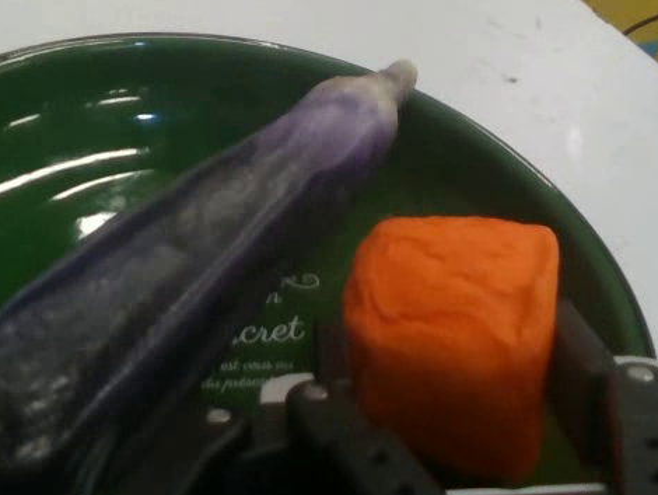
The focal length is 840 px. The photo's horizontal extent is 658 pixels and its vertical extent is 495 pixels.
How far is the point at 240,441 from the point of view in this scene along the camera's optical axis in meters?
0.137

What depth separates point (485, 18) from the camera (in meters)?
0.415

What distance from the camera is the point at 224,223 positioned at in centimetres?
21.6

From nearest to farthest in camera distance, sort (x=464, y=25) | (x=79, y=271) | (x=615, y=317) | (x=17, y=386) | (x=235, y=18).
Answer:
1. (x=17, y=386)
2. (x=79, y=271)
3. (x=615, y=317)
4. (x=235, y=18)
5. (x=464, y=25)

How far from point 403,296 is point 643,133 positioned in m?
0.237

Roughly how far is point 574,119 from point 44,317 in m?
0.257

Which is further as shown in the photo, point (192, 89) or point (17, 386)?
point (192, 89)

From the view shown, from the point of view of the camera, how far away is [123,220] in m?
0.209

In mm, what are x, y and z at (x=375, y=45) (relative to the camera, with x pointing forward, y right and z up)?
(378, 21, 91)

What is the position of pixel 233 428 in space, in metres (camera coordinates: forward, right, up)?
(0.136, -0.015, -0.029)

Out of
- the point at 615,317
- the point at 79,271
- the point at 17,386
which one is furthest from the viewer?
the point at 615,317

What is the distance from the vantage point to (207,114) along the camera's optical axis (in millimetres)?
288

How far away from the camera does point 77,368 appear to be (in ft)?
0.573

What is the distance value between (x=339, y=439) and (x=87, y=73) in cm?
18.8

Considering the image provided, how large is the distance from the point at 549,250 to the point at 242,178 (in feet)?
0.281

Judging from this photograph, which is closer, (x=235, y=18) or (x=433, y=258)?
(x=433, y=258)

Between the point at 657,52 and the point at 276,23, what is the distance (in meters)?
1.088

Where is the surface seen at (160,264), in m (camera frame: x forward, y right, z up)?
(0.201, -0.040, -0.004)

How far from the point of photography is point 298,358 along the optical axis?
0.235 meters

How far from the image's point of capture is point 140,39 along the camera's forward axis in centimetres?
28.2

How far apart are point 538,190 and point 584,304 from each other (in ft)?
0.131

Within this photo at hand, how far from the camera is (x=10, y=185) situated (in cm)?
25.4

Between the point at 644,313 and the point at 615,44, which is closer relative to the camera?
the point at 644,313
